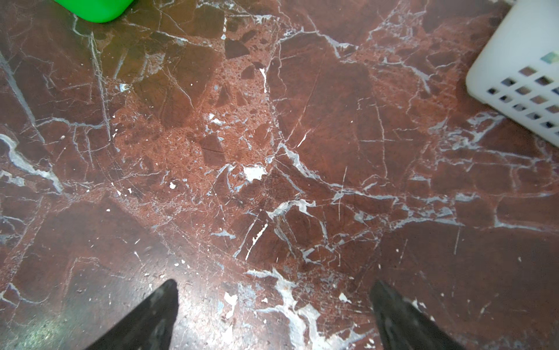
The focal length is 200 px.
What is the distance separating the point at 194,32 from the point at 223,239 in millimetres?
214

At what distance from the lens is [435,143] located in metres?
0.17

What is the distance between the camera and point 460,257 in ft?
0.50

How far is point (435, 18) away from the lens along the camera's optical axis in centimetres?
19.7

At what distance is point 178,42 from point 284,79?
12.9 cm

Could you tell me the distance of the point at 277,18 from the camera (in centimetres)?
21.5

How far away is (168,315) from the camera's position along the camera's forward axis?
0.09 metres

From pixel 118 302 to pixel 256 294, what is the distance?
11.9 centimetres

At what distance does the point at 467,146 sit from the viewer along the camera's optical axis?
0.17 m

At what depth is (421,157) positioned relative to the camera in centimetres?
17.0

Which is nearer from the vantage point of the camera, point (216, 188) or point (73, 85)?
point (216, 188)

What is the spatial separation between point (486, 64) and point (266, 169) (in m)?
0.18

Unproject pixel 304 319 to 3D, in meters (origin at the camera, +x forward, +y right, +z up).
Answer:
(0.151, 0.025, -0.103)

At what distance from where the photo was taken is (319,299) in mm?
154

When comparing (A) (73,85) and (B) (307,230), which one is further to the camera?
(A) (73,85)

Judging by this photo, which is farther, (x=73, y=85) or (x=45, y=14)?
(x=45, y=14)

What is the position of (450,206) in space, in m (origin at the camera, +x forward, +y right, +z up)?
(0.160, 0.144, -0.023)

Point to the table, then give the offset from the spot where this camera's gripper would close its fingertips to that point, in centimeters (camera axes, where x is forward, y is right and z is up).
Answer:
(302, 136), offset (8.9, 2.9, 8.5)
